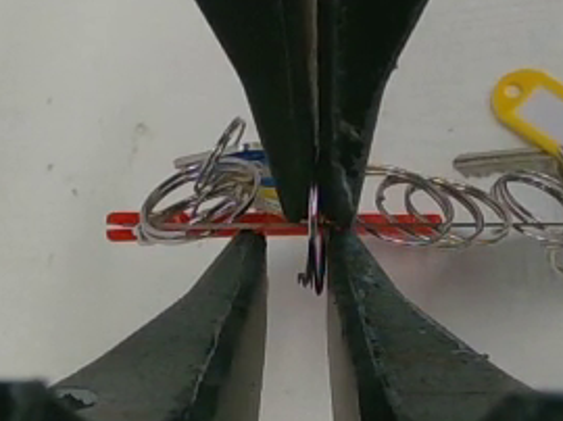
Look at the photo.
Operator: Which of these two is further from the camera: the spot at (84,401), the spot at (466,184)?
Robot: spot at (466,184)
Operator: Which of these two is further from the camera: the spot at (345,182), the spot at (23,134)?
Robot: spot at (23,134)
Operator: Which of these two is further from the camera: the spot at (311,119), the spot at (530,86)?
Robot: spot at (530,86)
